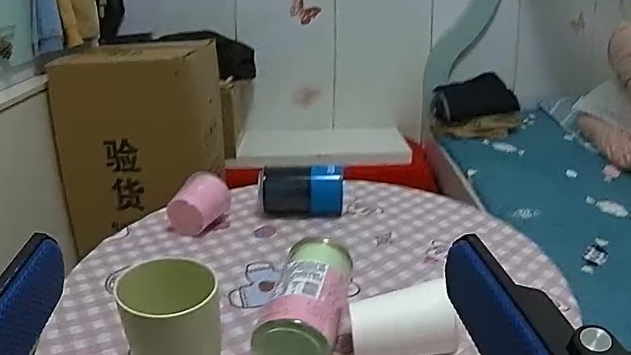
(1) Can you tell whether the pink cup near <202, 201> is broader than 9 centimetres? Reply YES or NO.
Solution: NO
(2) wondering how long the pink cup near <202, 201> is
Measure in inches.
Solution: 3.6 inches
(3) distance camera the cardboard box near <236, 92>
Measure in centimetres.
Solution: 183.2 centimetres
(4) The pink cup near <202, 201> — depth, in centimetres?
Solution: 60.5 centimetres
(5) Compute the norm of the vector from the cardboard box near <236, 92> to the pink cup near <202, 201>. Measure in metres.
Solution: 1.239 metres
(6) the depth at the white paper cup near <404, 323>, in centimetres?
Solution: 34.8 centimetres
